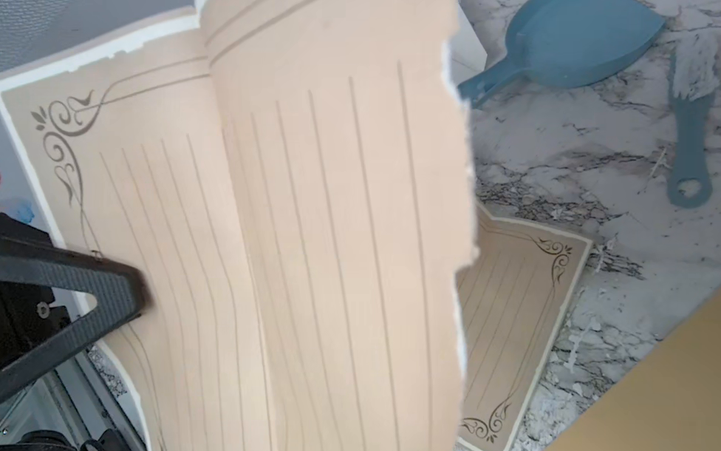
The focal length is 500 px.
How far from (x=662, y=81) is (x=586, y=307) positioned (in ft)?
0.703

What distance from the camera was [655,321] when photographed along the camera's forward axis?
344 millimetres

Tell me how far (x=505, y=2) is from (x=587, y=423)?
46.4 centimetres

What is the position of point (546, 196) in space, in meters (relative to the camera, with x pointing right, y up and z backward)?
(0.170, 0.024, -0.441)

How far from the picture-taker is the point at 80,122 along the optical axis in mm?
180

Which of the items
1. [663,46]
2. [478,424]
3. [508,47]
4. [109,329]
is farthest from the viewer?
[508,47]

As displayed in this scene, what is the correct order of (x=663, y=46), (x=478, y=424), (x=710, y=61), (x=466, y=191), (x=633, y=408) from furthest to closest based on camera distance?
(x=663, y=46) > (x=710, y=61) > (x=478, y=424) > (x=633, y=408) > (x=466, y=191)

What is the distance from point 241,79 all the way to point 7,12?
1.508 feet

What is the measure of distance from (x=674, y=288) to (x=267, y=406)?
12.70 inches

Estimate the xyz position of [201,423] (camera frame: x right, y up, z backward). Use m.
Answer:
(-0.060, -0.070, -0.188)

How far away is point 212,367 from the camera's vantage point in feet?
0.587

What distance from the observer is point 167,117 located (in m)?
0.165

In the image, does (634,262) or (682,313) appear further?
(634,262)

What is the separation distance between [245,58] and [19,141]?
12.4 cm

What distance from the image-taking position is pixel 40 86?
180 millimetres

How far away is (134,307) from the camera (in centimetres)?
18.7

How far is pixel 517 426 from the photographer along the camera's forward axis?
35.5 centimetres

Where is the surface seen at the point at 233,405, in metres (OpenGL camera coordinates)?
(-0.044, -0.060, -0.175)

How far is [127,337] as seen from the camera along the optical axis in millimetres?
204

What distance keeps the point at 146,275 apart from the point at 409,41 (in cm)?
15.0

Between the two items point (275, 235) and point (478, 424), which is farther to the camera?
point (478, 424)

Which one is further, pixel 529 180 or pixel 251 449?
pixel 529 180

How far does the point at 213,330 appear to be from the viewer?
17.6 centimetres
